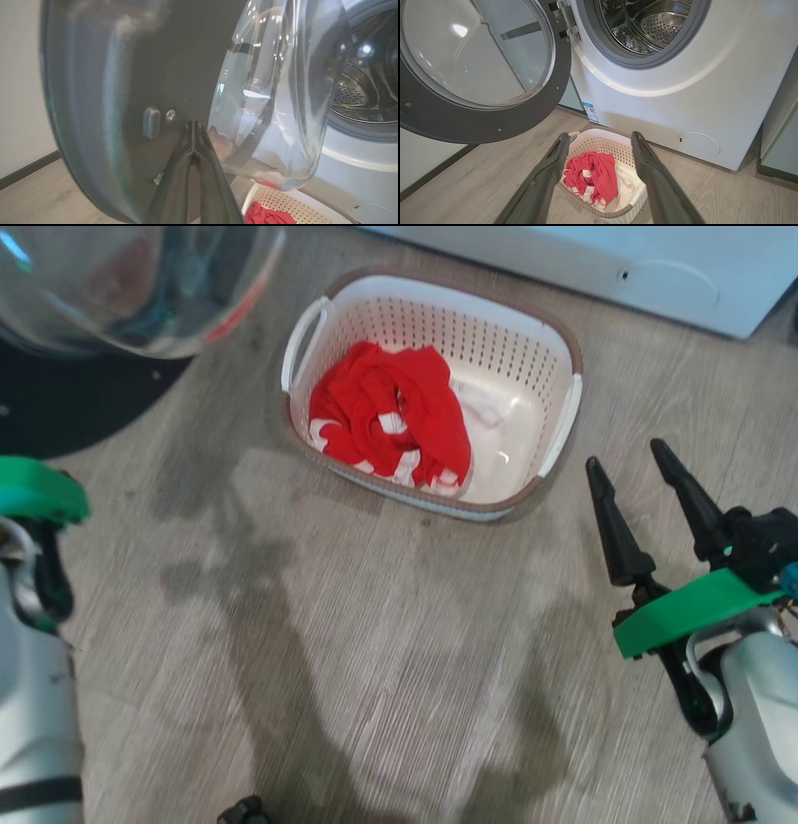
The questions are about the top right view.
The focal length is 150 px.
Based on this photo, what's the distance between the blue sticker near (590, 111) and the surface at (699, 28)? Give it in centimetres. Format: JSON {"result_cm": 51.2}
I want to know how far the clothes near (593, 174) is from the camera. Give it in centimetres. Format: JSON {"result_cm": 43.2}
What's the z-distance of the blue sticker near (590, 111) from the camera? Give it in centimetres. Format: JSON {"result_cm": 71.4}
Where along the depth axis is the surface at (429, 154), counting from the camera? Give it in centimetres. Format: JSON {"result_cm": 80.6}
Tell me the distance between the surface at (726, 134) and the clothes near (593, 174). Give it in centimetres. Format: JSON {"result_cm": 35.7}
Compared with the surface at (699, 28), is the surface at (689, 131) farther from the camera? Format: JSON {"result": true}
